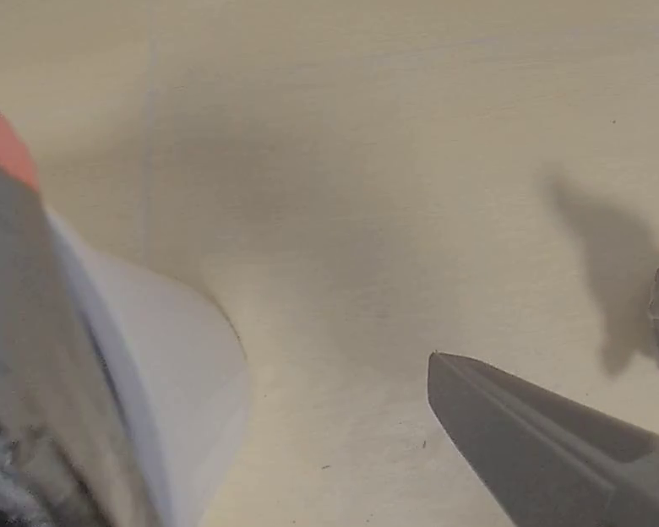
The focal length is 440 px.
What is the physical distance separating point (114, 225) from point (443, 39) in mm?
346

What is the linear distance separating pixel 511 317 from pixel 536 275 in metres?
0.04

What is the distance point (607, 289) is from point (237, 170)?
1.063 ft

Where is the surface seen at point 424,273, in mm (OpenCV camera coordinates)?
(74, 9, 355)

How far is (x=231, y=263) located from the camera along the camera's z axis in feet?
1.17

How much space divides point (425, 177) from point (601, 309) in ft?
0.59

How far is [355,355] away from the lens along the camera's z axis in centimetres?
34.9

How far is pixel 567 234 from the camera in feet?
1.17

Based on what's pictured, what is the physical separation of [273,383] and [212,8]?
0.35m

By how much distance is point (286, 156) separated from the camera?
1.193 feet

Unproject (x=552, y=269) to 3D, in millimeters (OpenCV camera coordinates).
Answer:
(180, 11, 355)

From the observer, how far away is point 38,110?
1.205 ft

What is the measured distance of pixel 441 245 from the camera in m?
0.36

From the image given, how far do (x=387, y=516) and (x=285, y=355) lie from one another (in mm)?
150

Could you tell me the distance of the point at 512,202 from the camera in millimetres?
359

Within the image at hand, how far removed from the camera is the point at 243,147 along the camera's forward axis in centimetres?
36.4

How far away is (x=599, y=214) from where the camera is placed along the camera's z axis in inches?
14.09

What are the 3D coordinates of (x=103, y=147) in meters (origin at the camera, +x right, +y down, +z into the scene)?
(-0.210, -0.104, 0.364)
